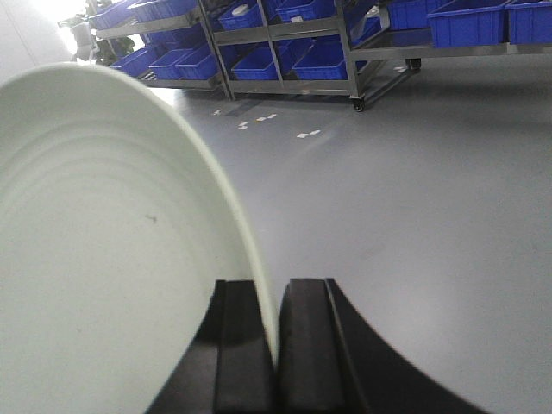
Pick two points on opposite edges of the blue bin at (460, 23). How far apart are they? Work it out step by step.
Real size ≈ 34.3 cm
Edge pixels: (430, 23), (504, 23)
Size in pixels = 504 - 430 = 74 px
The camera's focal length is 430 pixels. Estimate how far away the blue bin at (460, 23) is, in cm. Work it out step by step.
Distance from the camera = focal length × real size / size in pixels = 430 × 34.3 / 74 = 199.3 cm
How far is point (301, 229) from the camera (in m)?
1.869
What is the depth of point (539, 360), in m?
1.093
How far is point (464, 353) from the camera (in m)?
1.172
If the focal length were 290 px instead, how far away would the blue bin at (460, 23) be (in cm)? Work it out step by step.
Distance from the camera = focal length × real size / size in pixels = 290 × 34.3 / 74 = 134.4 cm
